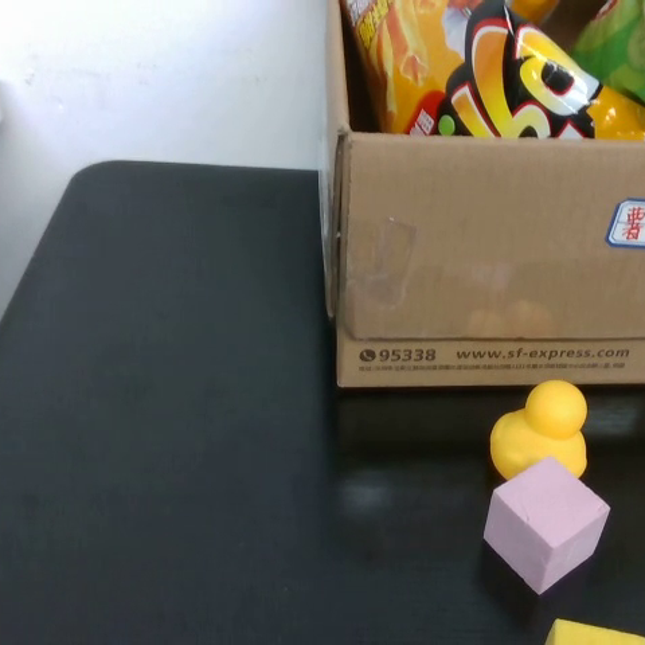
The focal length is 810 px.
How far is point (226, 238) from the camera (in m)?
0.550
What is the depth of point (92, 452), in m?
0.400
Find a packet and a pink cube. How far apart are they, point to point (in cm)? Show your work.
Packet: at (453, 66), depth ≈ 38.5 cm
Pink cube: at (546, 518), depth ≈ 35.4 cm
Offset in the image plane ≈ 21.0 cm
Depth offset = 38.5 - 35.4 = 3.1 cm
Straight-line distance = sqrt(offset in the image plane^2 + depth offset^2) = sqrt(21.0^2 + 3.1^2) = 21.2 cm
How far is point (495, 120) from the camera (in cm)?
38.4
